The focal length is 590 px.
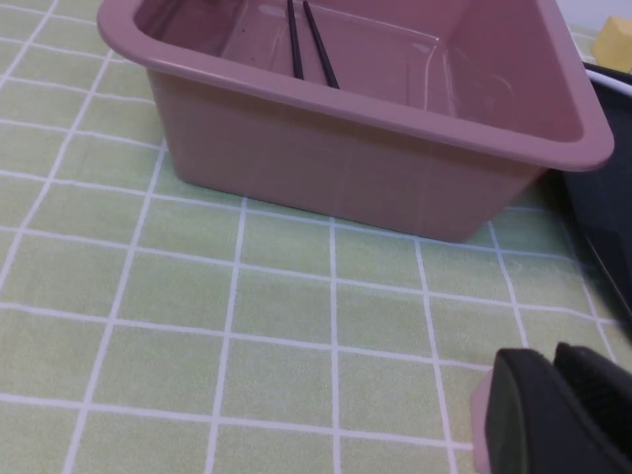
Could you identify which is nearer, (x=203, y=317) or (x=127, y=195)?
(x=203, y=317)

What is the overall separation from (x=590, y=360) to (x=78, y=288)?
207mm

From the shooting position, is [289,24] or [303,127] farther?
[289,24]

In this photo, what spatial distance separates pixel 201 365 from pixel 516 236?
198 mm

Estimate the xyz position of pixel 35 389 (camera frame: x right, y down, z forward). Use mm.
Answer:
(-102, 56, 218)

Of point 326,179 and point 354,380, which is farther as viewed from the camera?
point 326,179

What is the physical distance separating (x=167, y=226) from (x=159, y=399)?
0.091 meters

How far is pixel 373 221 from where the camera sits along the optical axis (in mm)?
313

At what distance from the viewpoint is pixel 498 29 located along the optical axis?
0.403 m

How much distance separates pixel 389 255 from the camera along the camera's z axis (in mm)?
307

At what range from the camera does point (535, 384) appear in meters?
0.099

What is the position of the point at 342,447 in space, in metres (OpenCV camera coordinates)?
(0.010, 0.081, 0.228)

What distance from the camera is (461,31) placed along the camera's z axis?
47.0cm

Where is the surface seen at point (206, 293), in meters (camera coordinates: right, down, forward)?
(-0.049, 0.025, 0.264)

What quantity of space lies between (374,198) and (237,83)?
0.097 m

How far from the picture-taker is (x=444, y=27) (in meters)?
0.488

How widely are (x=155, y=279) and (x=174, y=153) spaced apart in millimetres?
64

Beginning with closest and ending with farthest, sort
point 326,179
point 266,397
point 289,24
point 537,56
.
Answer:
point 266,397 < point 326,179 < point 537,56 < point 289,24

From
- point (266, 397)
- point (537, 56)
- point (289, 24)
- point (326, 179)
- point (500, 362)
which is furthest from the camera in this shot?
point (289, 24)

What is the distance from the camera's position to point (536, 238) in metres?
0.344

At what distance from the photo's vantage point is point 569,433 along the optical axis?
88 millimetres

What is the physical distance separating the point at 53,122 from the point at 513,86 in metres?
0.260

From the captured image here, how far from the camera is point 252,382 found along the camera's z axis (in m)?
0.239
